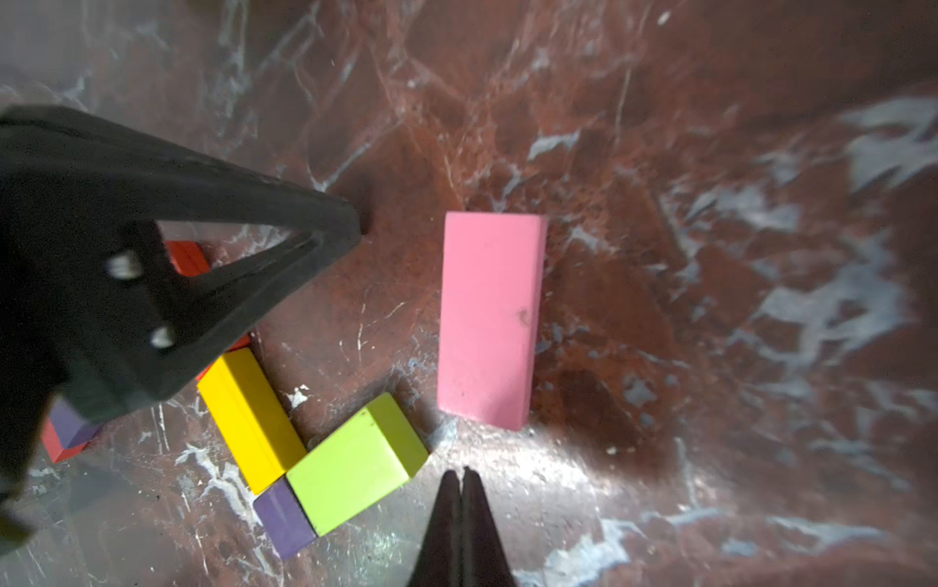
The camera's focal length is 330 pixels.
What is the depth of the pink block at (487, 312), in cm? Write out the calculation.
Real span ≈ 6.0 cm
Endpoints: (477, 420), (497, 214)
Span in the image = sqrt((497 - 477)^2 + (420 - 214)^2) = 207 px
Depth = focal length * real span / span in the image = 330 * 6.0 / 207 = 9.6 cm
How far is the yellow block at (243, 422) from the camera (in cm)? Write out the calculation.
Real span ≈ 3.2 cm
Endpoints: (222, 435), (279, 403)
Span in the image = sqrt((279 - 222)^2 + (435 - 403)^2) = 65 px
Depth = focal length * real span / span in the image = 330 * 3.2 / 65 = 16.2 cm
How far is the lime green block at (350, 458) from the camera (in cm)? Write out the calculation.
Real span ≈ 3.0 cm
Endpoints: (333, 433), (378, 500)
Span in the image = sqrt((378 - 333)^2 + (500 - 433)^2) = 81 px
Depth = focal length * real span / span in the image = 330 * 3.0 / 81 = 12.2 cm
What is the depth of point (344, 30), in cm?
12.2
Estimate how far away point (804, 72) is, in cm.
7.7
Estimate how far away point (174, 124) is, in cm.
16.7
